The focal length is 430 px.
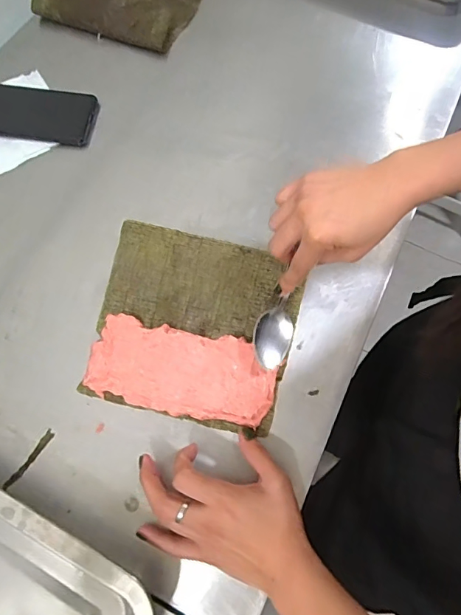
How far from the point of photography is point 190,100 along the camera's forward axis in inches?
21.85

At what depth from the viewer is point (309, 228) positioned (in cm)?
32.0

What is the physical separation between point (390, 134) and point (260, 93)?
0.600 ft

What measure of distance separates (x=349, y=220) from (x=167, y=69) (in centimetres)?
41.1

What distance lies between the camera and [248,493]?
14.65 inches

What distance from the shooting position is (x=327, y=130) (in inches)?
21.05

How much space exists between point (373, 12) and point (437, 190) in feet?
1.476

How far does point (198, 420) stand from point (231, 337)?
0.278 feet

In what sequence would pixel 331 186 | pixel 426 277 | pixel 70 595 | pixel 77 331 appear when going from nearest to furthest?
pixel 331 186, pixel 70 595, pixel 77 331, pixel 426 277

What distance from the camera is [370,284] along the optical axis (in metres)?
0.462

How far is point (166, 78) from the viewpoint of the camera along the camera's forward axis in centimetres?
57.0

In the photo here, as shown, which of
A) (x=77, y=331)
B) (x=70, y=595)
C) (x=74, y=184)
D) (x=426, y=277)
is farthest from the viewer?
(x=426, y=277)

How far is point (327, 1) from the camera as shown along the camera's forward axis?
59.4 cm

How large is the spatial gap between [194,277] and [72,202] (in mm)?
179

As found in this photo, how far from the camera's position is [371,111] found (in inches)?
21.09

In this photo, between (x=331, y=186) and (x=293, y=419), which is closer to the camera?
(x=331, y=186)

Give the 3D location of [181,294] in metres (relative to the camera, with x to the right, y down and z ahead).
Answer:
(-0.052, -0.016, 0.470)

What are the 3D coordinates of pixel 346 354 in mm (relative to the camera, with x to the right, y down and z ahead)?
(121, 47, 445)

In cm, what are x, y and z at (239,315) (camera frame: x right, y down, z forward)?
(1.0, 0.7, 46.1)

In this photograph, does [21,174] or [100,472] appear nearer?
[100,472]

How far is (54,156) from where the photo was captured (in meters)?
0.531

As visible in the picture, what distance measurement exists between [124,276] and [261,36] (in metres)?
0.405
